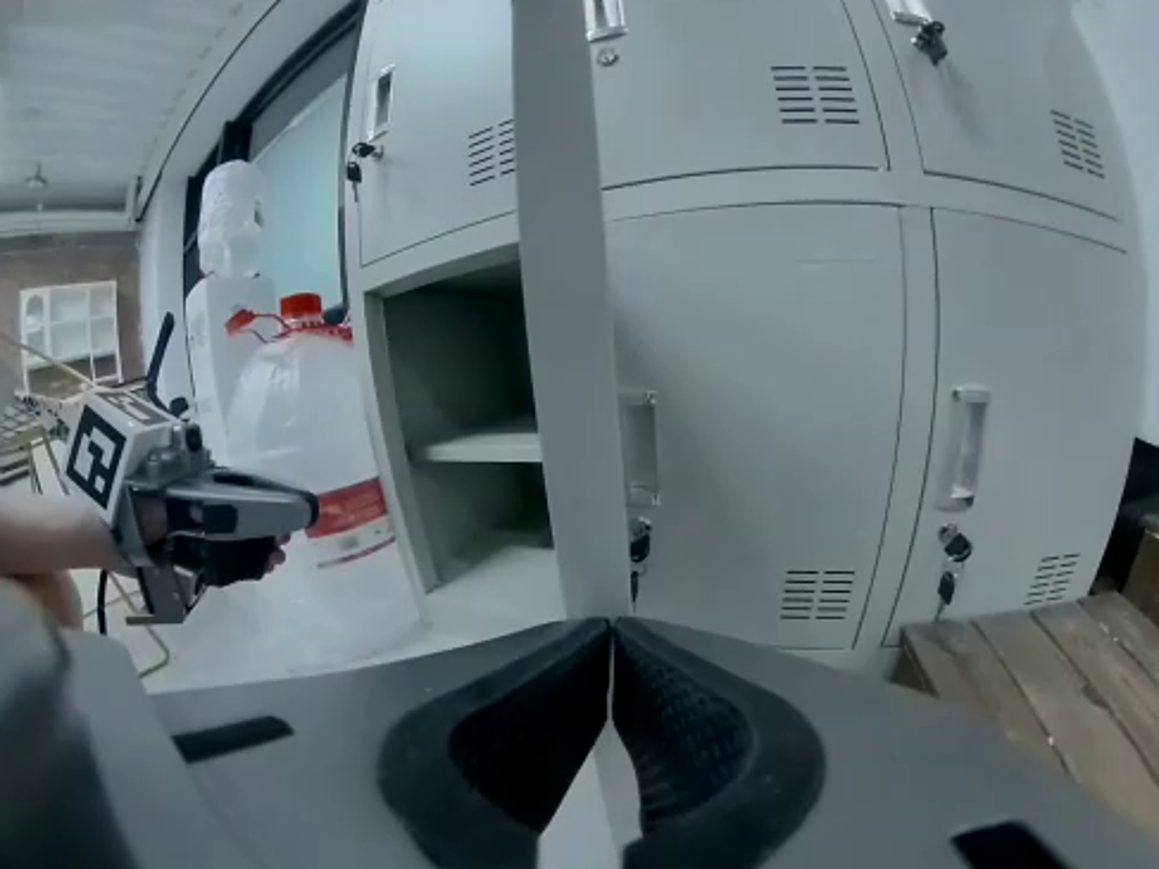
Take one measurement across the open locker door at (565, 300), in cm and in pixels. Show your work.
Real span ≈ 2.3 cm
Endpoints: (525, 304), (608, 297)
Span in pixels = √((608 - 525)² + (304 - 297)²) = 83 px
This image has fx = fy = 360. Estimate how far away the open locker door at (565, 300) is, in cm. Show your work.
Distance from the camera = focal length · real span / span in pixels = 360 · 2.3 / 83 = 10.0 cm
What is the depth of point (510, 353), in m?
0.69
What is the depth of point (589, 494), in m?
0.10
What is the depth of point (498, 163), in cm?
28.6
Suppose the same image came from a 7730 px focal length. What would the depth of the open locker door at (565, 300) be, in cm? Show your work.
Distance from the camera = focal length · real span / span in pixels = 7730 · 2.3 / 83 = 214.2 cm
